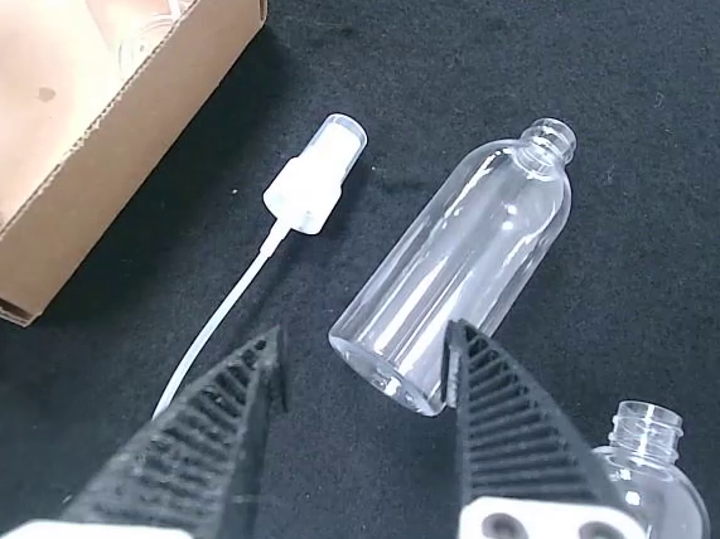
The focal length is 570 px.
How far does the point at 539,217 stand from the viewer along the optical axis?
192mm

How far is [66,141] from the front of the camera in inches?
8.32

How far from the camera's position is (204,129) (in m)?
0.217

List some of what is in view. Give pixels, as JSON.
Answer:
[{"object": "uncapped clear bottle", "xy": [454, 281]}]

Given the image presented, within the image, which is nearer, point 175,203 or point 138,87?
point 138,87

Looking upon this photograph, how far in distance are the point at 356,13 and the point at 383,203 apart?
0.278ft

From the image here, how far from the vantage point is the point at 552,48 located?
239 mm

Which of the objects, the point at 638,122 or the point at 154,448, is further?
the point at 638,122

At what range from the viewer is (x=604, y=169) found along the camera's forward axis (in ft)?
0.735

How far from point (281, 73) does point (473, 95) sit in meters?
0.076

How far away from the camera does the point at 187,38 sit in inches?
7.49

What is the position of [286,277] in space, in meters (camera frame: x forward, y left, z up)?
(0.201, 0.026, -0.003)

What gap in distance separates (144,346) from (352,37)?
0.477 feet

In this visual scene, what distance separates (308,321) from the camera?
197mm

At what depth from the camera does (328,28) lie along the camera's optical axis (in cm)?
23.4

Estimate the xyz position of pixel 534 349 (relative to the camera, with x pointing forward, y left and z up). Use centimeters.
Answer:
(20.1, -6.1, -2.8)

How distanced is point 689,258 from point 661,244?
0.036ft

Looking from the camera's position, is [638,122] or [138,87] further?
[638,122]
